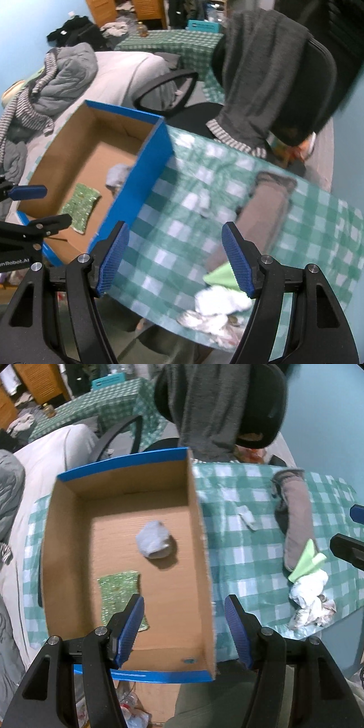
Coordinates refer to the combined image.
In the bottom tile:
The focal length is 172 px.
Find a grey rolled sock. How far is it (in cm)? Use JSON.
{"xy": [155, 543], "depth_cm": 25.1}
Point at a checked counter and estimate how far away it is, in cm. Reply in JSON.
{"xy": [240, 532], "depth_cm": 30.2}
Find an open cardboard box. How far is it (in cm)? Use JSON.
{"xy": [128, 490], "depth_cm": 29.7}
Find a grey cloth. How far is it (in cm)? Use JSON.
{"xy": [296, 521], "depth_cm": 24.1}
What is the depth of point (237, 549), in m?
0.30
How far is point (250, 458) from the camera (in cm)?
78.2
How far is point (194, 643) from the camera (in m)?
0.27
